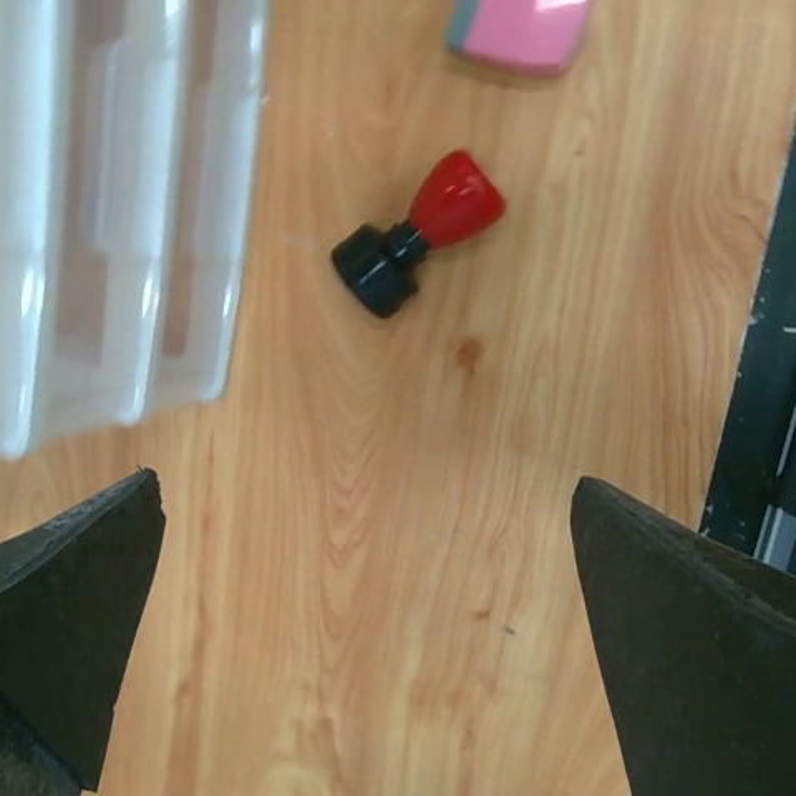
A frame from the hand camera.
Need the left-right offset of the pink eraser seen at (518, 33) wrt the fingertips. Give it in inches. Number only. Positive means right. 2.3
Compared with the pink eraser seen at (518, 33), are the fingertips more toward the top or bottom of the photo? bottom
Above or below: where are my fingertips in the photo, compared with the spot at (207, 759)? above
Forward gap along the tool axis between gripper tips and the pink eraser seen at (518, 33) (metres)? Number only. 0.219
